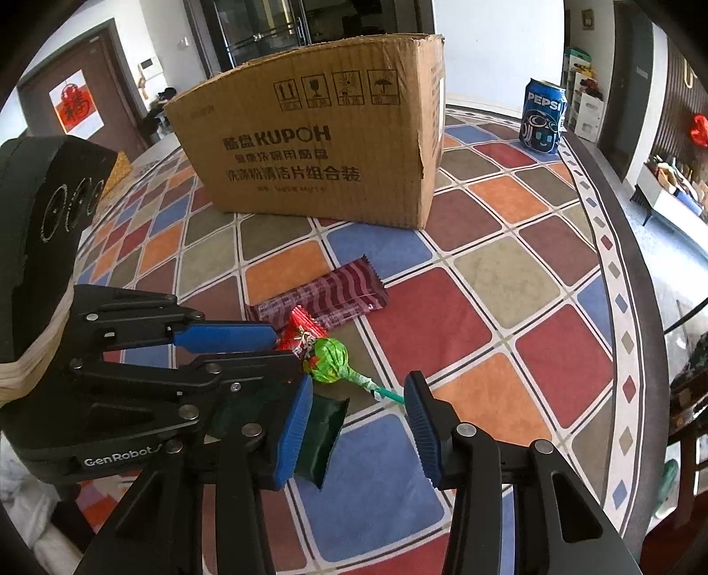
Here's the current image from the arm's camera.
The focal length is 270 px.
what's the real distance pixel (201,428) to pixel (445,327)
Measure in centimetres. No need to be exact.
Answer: 14 cm.
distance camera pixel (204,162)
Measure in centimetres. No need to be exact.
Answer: 21 cm.
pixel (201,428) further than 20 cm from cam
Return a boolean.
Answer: False
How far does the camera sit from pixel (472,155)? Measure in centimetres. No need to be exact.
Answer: 28 cm.
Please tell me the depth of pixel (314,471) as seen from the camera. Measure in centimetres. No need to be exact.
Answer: 12 cm.
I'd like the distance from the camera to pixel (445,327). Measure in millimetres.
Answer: 164 mm.
